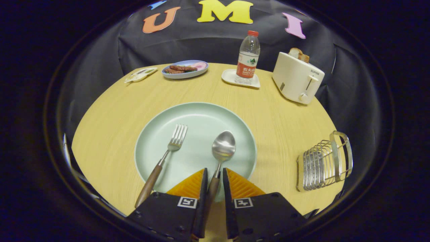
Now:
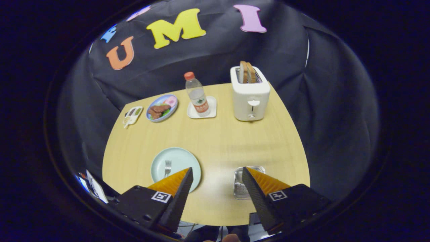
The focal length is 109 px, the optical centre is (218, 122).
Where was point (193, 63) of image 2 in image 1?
[230, 43]
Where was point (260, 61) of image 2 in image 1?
hidden
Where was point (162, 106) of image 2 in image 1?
[186, 66]
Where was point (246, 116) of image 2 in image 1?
[299, 94]
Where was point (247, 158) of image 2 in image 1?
[303, 139]
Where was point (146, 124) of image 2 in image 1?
[156, 81]
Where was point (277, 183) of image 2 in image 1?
on the gripper
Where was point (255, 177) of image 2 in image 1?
on the gripper
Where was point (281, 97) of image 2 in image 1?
hidden
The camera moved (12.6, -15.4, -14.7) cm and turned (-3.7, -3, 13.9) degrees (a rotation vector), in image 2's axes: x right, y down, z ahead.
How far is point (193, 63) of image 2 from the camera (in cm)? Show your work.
Same point in image 1: (230, 43)
Lens distortion: too large to triangulate
Estimated depth ≈ 57.7 cm
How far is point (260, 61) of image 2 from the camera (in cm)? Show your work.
Same point in image 1: hidden, so can't triangulate
Estimated depth ≈ 56.8 cm
